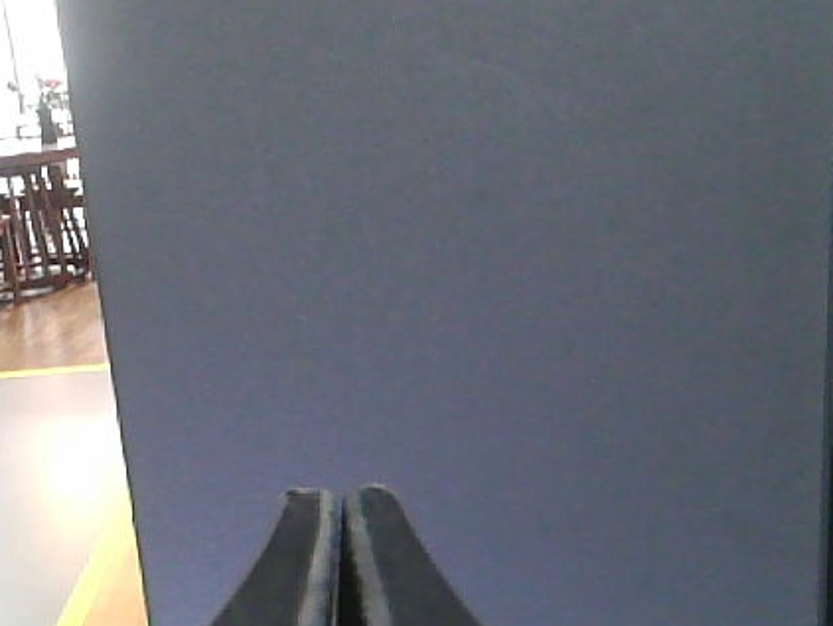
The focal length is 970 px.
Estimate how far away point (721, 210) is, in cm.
49.7
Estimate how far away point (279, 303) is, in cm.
51.7
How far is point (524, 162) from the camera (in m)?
0.497
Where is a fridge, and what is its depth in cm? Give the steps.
Location: (482, 228)
Edges: (111, 347), (824, 347)
Size in pixels = 824 − 111 = 713 px
Actual size ≈ 37.5 cm
Depth = focal length × actual size / size in pixels = 970 × 37.5 / 713 = 51.0 cm
